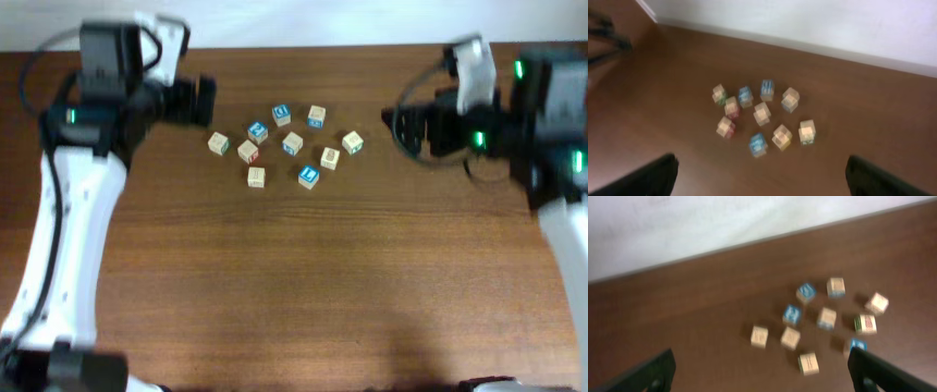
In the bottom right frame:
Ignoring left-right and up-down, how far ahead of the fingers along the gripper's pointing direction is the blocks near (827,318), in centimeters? Roughly 25 centimeters.
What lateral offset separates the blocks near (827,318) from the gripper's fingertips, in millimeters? 137 millimeters right.
